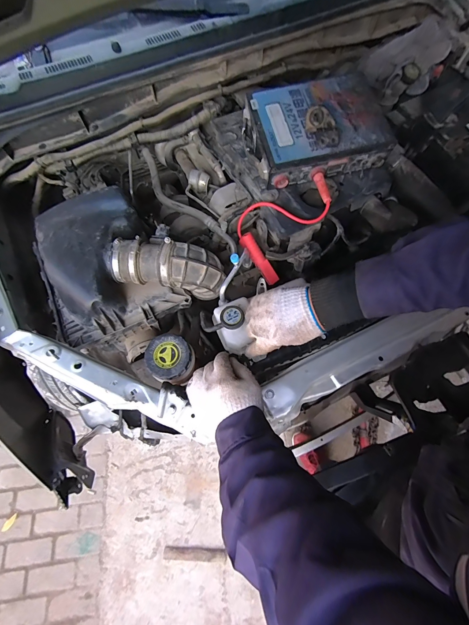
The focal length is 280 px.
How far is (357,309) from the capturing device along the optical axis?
0.407 meters

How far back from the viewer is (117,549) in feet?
4.108

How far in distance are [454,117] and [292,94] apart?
1.536 feet

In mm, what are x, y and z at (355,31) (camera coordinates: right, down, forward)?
(328, -763, 756)

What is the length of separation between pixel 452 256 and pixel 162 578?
1559 mm

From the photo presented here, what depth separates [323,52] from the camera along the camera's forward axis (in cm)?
77.4

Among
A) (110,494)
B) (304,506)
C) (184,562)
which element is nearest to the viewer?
(304,506)

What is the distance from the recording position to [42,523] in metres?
1.269

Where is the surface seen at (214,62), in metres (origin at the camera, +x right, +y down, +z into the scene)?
(-0.048, -0.590, 0.658)

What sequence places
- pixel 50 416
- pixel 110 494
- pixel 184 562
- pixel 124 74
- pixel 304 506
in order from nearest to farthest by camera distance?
pixel 304 506 < pixel 124 74 < pixel 50 416 < pixel 184 562 < pixel 110 494

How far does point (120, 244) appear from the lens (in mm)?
553

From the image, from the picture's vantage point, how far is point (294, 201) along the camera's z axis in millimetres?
652

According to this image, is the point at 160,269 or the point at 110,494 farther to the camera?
the point at 110,494

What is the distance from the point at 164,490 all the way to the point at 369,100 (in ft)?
5.277

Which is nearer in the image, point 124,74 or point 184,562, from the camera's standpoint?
point 124,74

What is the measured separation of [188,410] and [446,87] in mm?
1162

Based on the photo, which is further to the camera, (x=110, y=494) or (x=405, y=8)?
(x=110, y=494)

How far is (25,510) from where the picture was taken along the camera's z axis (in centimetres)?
128.3

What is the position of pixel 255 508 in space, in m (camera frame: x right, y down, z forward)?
(0.023, 0.218, 0.314)

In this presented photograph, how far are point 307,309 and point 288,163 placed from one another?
352 millimetres

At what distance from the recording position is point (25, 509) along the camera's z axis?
4.215 feet

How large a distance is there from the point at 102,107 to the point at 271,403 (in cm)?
75.1

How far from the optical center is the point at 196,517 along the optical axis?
48.96 inches
